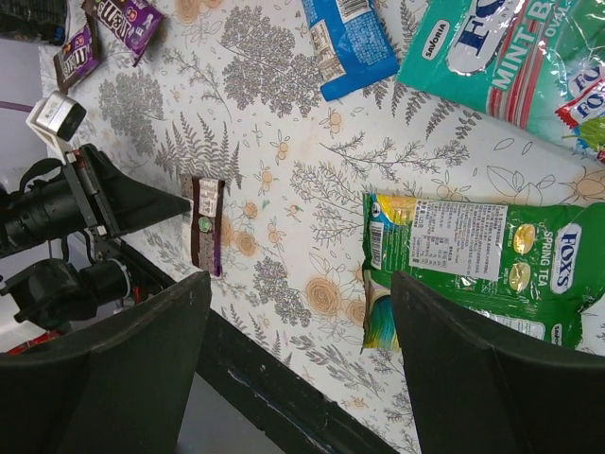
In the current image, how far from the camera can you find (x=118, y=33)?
16.52 inches

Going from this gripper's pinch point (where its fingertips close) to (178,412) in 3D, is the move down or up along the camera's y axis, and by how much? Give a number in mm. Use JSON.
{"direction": "down", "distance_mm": 36}

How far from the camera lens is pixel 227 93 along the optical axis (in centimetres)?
37.1

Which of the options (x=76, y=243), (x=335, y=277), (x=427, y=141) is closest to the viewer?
(x=427, y=141)

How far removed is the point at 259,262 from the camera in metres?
0.40

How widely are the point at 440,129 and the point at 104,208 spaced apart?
0.32m

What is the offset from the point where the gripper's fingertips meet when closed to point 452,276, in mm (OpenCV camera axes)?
(103, 12, 103)

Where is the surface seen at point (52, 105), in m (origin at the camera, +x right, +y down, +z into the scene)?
(-0.255, -0.128, 0.374)

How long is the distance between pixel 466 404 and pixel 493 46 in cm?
20.8

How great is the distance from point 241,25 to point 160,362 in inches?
13.09

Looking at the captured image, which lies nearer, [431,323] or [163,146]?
[431,323]

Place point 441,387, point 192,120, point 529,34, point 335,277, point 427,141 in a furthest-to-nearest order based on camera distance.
point 192,120 > point 335,277 > point 427,141 > point 529,34 > point 441,387

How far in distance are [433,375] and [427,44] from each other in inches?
8.44

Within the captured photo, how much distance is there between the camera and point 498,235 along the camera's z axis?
0.23 metres

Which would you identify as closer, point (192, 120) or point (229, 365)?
point (192, 120)

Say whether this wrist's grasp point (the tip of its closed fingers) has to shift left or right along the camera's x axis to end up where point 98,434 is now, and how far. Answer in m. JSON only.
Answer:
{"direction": "left", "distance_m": 0.038}

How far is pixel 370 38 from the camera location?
257 millimetres

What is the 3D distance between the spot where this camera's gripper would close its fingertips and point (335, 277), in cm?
19.9

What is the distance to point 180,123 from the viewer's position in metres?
0.43

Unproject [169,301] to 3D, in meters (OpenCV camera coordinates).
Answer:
(-0.038, 0.020, 0.106)

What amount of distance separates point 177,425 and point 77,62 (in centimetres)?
55.5

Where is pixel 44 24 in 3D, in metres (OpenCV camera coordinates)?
(-0.351, -0.282, 0.500)

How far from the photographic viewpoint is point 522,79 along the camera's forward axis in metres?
0.21

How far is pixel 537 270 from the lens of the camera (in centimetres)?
22.3

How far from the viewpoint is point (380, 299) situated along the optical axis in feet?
0.95

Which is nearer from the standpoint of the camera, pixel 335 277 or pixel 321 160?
pixel 321 160

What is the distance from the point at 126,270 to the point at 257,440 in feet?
1.02
